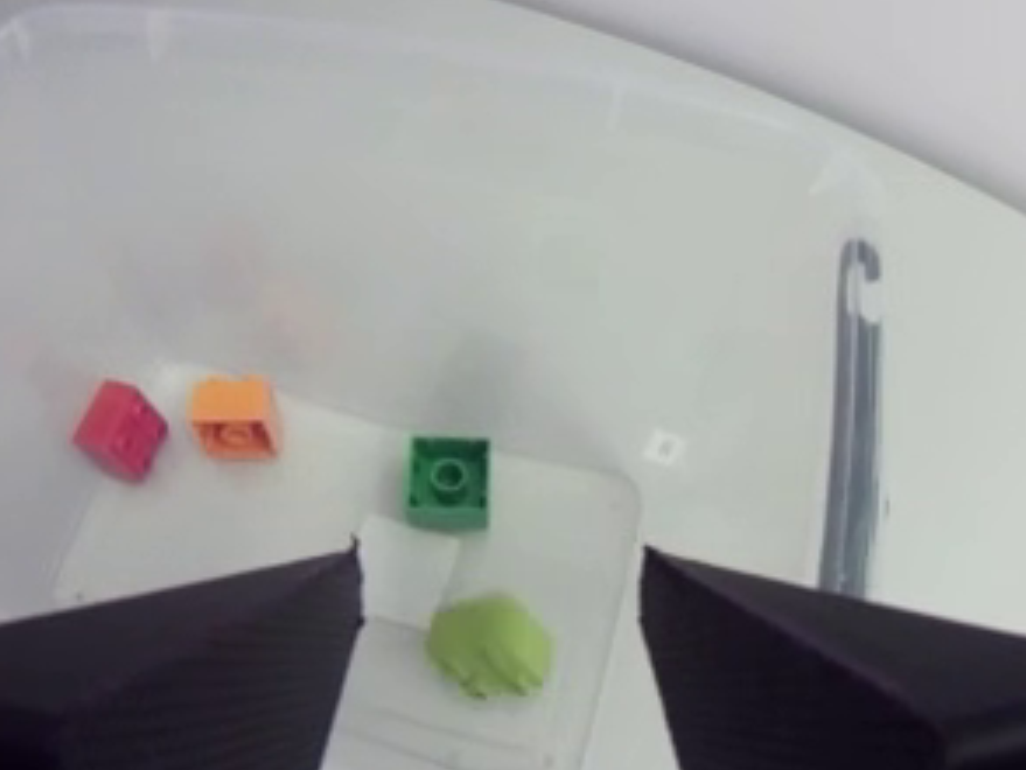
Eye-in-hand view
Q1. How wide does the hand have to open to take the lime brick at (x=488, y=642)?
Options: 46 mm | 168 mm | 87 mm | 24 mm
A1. 46 mm

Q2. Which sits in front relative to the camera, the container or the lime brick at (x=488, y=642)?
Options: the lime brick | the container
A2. the container

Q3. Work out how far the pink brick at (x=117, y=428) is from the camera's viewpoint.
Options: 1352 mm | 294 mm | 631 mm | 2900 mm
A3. 294 mm

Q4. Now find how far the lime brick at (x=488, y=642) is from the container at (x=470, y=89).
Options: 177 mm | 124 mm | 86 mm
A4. 177 mm

